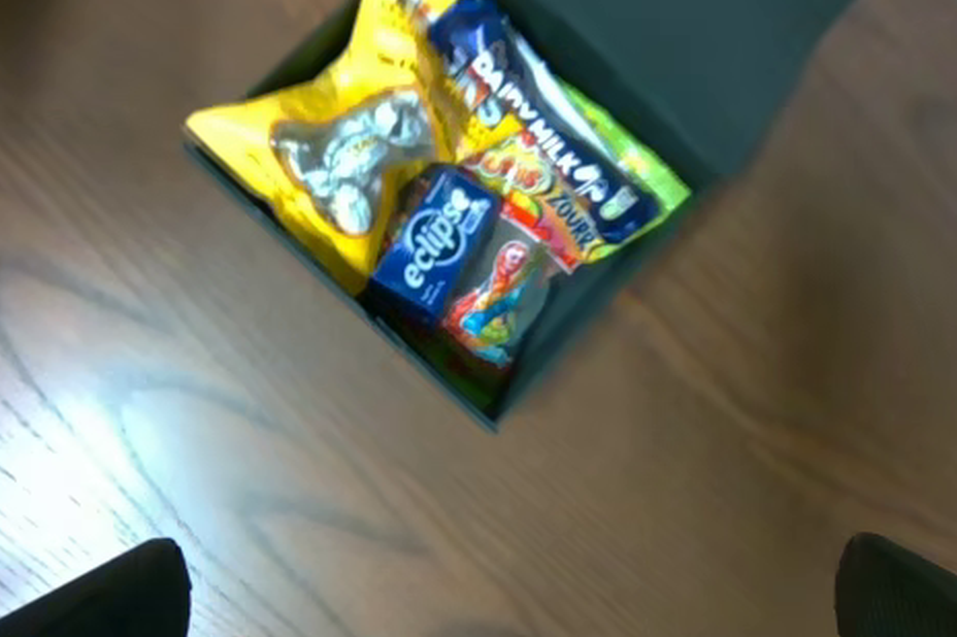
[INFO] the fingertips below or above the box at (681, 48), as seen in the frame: below
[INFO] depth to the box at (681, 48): 36 cm
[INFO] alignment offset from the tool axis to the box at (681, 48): right by 10 cm and up by 7 cm
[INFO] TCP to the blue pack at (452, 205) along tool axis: 28 cm
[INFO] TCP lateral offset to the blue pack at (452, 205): left by 3 cm
